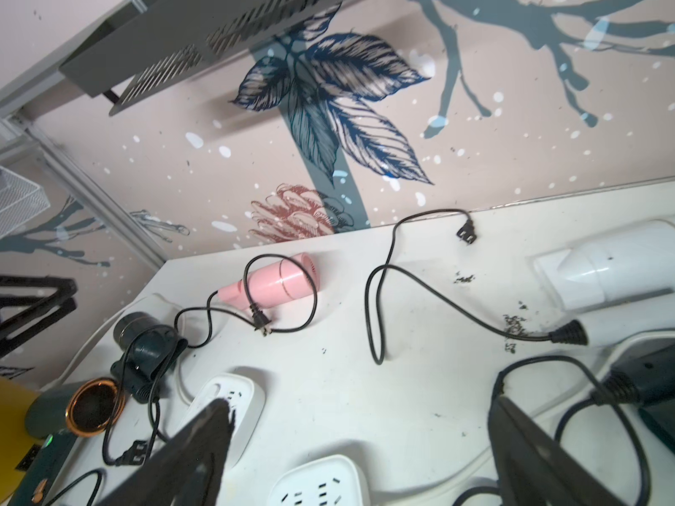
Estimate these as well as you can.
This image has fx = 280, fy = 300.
Prompt: If an editor dragged the two together until they overlapped, respecting occlusion by depth, which of the black plug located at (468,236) or the white power strip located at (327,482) would get covered?
Response: the black plug

Prompt: Is it false or true that the white power strip lies on the side of the black plug opposite the left?
Response: false

Prompt: Left or right: which direction should I push the black plug to widen its gap from the photo's centre line?
Response: right

